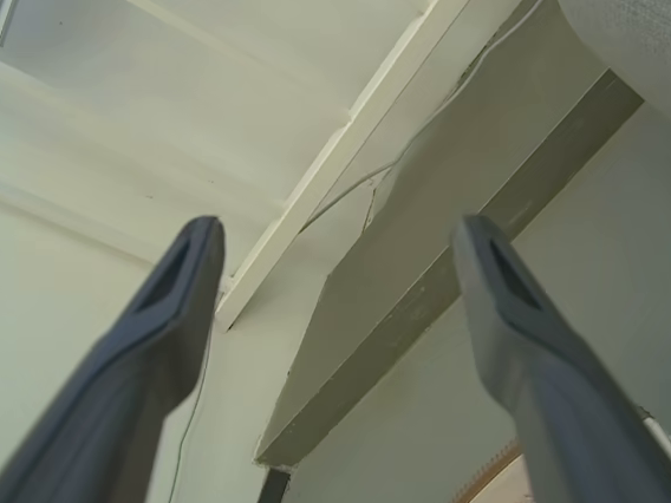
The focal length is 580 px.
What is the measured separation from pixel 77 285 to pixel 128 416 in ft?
3.206

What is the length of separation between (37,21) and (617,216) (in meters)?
0.910

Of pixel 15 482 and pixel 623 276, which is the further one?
pixel 623 276

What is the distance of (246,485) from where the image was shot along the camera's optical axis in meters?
1.079

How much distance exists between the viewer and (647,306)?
0.592m

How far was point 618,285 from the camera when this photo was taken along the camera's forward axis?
0.634 metres

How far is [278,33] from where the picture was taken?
0.982 metres

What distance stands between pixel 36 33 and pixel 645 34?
3.047ft

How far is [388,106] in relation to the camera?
0.824m

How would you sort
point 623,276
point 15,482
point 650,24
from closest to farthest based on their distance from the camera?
point 15,482, point 650,24, point 623,276

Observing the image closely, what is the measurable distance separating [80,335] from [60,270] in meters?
0.113

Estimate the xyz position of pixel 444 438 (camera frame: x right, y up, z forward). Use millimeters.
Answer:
(142, -241, 783)

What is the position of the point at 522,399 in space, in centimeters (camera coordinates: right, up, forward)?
(2.6, -2.0, 8.3)

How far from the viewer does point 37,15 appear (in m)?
0.893

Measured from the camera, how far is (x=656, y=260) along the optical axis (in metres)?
0.603

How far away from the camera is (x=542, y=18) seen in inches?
33.17

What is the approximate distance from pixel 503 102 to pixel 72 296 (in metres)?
0.758

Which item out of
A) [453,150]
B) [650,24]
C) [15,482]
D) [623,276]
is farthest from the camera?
[453,150]

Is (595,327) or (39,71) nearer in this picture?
(595,327)

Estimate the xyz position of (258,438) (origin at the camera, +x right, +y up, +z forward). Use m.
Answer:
(-0.140, -0.338, 1.090)

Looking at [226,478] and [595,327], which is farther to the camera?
[226,478]

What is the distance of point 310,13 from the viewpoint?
0.963 metres

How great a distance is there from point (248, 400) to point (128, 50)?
661 mm
